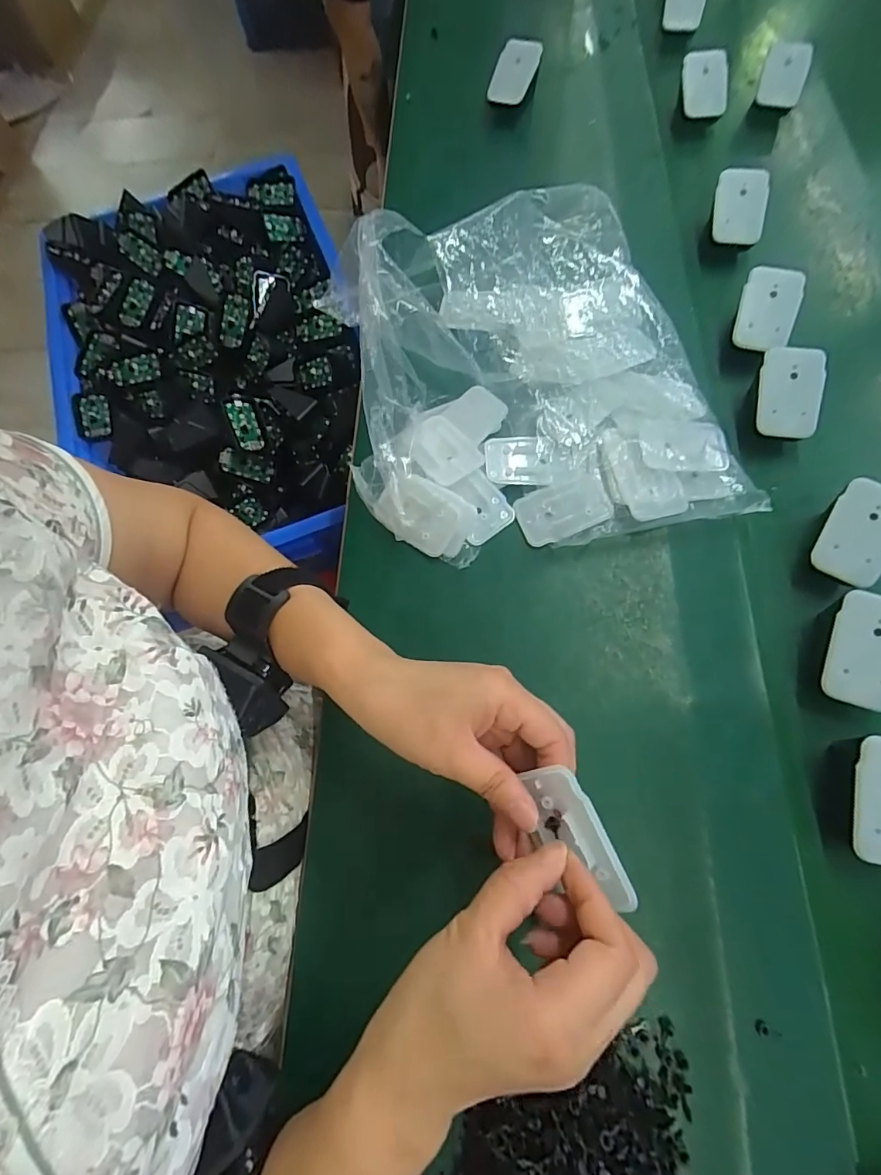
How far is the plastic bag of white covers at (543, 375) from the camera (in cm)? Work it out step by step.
Edge pixels: (352, 480), (712, 411)
True size ≈ 28.5 cm
Apparent size = sqrt((712 - 352)^2 + (480 - 411)^2) = 367 px
Focal length ≈ 490 px
Depth = focal length * true size / apparent size = 490 * 28.5 / 367 = 38.1 cm
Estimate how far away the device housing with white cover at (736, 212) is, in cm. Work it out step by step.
Edge pixels: (740, 168), (740, 247)
True size ≈ 7.0 cm
Apparent size = 247 - 168 = 79 px
Depth = focal length * true size / apparent size = 490 * 7.0 / 79 = 43.4 cm
